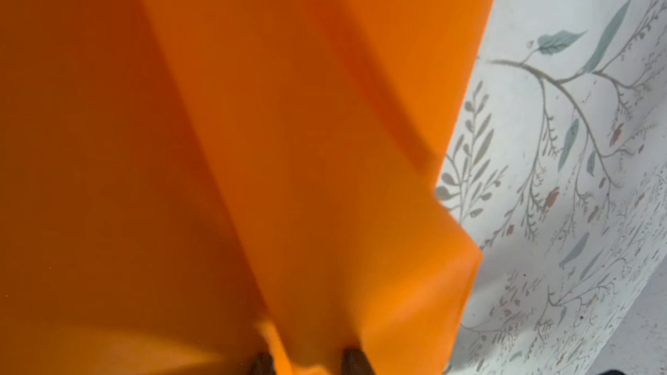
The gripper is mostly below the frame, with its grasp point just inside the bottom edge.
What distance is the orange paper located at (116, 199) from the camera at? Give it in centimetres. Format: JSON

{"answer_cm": 5.7}

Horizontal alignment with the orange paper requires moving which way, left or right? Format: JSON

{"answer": "left"}

